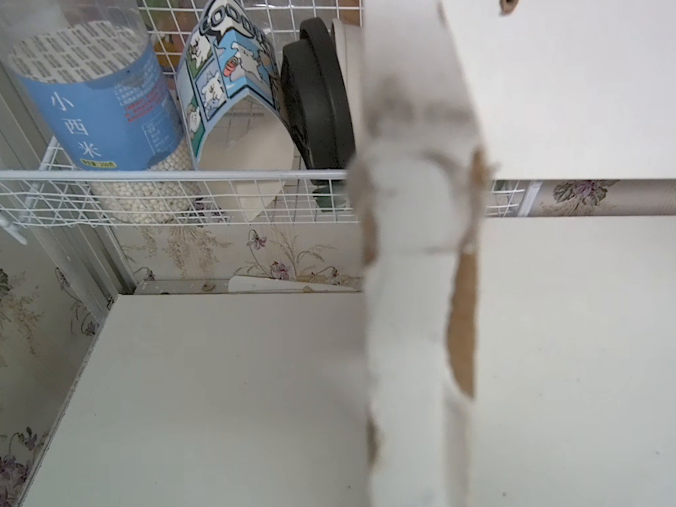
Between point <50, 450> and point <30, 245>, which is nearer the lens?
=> Point <50, 450> is closest.
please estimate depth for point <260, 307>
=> 19.8 inches from the camera.
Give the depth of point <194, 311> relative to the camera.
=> It's 20.0 inches away.
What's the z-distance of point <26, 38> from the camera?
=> Approximately 8.2 inches.
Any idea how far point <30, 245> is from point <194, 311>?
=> roughly 6.1 inches
